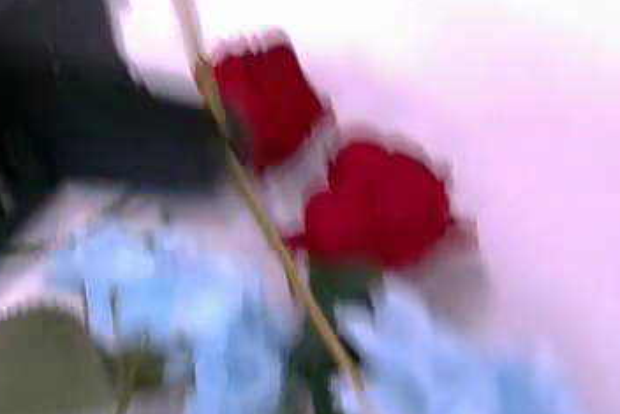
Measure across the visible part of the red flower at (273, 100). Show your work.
Physical span: about 6.6 cm
Opposite edges: (249, 46), (296, 150)
Apparent span = sqrt((296 - 249)^2 + (150 - 46)^2) = 114 px
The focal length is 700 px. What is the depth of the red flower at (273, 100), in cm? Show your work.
Depth = focal length * physical span / apparent span = 700 * 6.6 / 114 = 40.5 cm
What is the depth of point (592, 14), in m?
0.369
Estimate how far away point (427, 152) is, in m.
0.390
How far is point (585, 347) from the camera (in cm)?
31.1
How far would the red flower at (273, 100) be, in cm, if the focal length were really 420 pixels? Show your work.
Depth = focal length * physical span / apparent span = 420 * 6.6 / 114 = 24.3 cm
